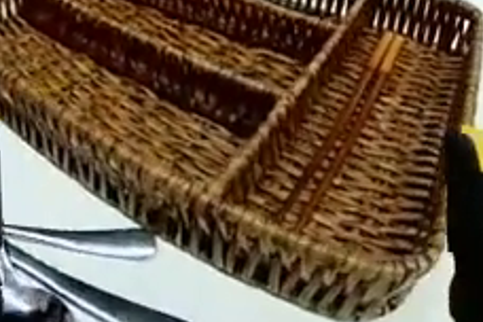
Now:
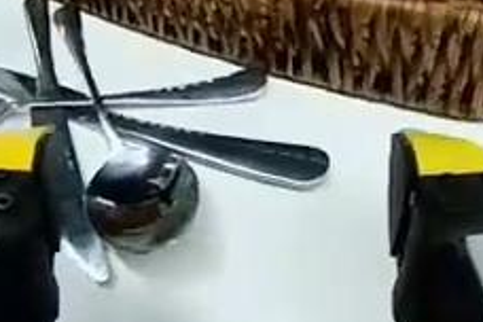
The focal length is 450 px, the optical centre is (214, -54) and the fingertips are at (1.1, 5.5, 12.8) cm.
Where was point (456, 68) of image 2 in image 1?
[329, 285]
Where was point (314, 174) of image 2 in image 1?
out of view
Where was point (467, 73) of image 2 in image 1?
[339, 289]
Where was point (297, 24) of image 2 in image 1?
[189, 215]
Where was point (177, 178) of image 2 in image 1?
[63, 321]
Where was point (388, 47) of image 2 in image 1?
[270, 256]
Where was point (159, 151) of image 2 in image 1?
[48, 292]
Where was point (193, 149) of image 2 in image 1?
[79, 297]
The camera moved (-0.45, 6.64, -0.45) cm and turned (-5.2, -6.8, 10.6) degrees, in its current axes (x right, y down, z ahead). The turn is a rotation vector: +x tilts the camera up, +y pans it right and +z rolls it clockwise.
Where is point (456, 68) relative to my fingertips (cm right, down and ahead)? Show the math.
Match in image 1: (329, 285)
Lens distortion: too large to triangulate
Depth by eye ≈ 14.5 cm
Right of the camera ≈ 9.0 cm
Down from the camera ≈ 4.5 cm
From the fingertips = (right, down, depth) − fingertips = (9.0, 4.5, 14.5) − (1.1, 5.5, 12.8) = (7.9, -1.0, 1.7) cm
Between the fingers? no
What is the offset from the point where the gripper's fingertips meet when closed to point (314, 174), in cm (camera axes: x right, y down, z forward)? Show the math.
Match in image 1: out of view, so can't triangulate
Depth by eye ≈ 14.6 cm
Right of the camera ≈ 3.6 cm
Down from the camera ≈ 8.3 cm
From the fingertips = (right, down, depth) − fingertips = (3.6, 8.3, 14.6) − (1.1, 5.5, 12.8) = (2.5, 2.8, 1.8) cm
Between the fingers? no
